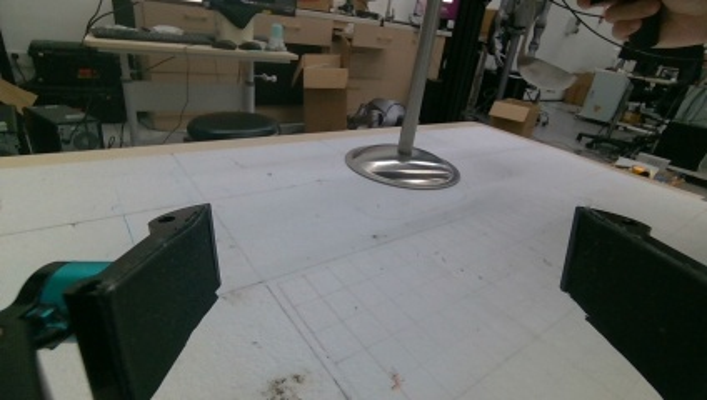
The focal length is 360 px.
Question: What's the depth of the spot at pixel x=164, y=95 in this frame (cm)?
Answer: Its depth is about 173.2 centimeters.

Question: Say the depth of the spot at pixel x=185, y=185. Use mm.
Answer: About 348 millimeters from the camera.

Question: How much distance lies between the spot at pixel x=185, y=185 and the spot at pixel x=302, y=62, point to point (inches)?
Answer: Around 86.3 inches.

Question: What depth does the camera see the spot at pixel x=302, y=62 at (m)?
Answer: It's roughly 2.352 meters from the lens.

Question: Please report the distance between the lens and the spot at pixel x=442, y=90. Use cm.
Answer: Depth: 236.8 centimeters.

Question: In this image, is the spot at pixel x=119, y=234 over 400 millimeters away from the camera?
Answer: nope

